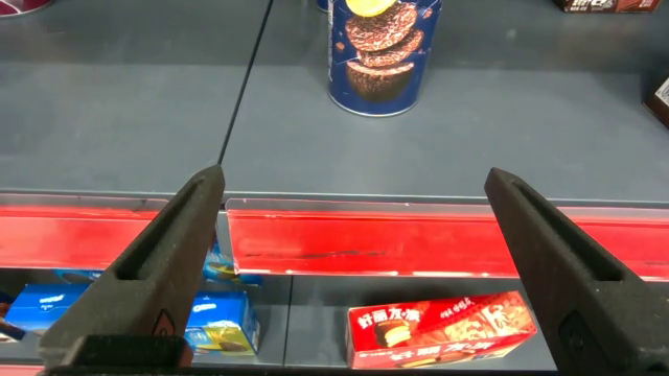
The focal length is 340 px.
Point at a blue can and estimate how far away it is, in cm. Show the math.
Pixel: (382, 31)
Opposite edges: (328, 58), (427, 58)
Apparent span = 427 − 328 = 99 px
Physical span ≈ 6.1 cm
Depth = focal length × physical span / apparent span = 340 × 6.1 / 99 = 20.9 cm
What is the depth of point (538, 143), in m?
0.214
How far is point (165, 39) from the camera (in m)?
0.296
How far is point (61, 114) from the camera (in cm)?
23.8
